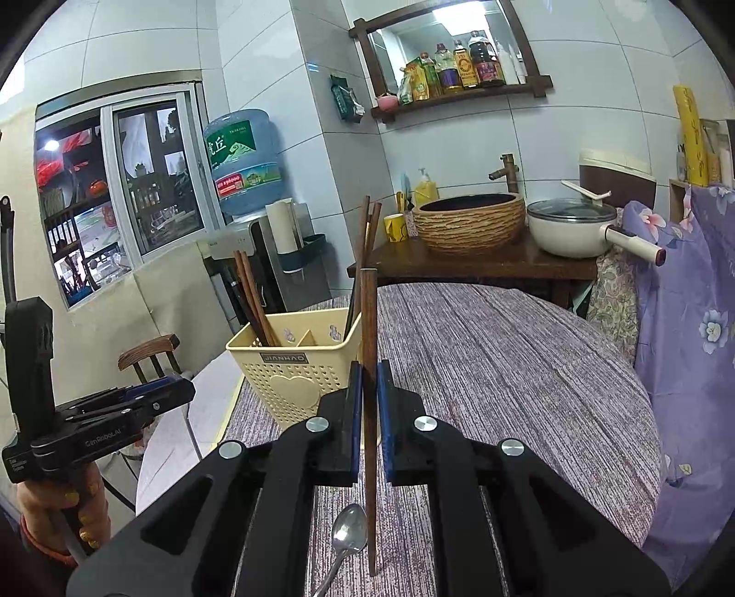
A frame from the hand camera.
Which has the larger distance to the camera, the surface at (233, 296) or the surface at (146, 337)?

surface at (233, 296)

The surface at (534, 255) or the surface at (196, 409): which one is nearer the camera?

surface at (196, 409)

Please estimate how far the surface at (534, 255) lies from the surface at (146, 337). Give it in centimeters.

130.0

